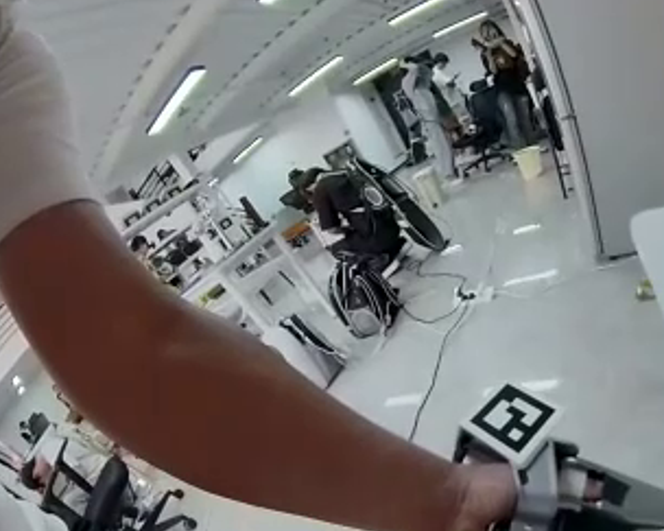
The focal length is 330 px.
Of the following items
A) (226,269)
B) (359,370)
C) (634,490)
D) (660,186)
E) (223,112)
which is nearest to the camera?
(634,490)

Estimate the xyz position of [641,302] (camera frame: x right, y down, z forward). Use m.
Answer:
(1.196, 0.057, 0.946)

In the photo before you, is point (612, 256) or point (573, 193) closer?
point (612, 256)

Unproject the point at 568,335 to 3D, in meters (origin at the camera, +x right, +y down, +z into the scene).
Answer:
(0.907, 0.225, 1.047)

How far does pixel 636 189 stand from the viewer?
1078 mm

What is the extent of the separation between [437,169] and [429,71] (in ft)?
4.097

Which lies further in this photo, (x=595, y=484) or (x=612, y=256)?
(x=612, y=256)

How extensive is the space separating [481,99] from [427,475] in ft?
15.863

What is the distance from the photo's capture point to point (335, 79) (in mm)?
5802

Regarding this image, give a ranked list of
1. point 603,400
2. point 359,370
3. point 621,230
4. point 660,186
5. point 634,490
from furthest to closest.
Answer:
point 359,370 → point 621,230 → point 660,186 → point 603,400 → point 634,490

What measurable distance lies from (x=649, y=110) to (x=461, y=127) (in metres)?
3.728

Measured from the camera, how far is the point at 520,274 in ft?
5.305

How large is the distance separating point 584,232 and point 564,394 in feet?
4.001

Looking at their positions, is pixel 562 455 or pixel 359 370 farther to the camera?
pixel 359 370

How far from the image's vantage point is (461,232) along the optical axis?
261.6 cm

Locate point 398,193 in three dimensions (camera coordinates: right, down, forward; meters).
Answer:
(0.470, -0.545, 2.526)

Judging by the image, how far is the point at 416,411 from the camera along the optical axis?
3.971 feet

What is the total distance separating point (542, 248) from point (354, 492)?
6.455 ft

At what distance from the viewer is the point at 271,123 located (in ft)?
20.785

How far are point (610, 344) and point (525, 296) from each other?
1.843 ft

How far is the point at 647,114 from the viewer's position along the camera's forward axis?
0.948 metres

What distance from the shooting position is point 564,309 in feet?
3.900

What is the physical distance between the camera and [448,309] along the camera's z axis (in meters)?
1.734
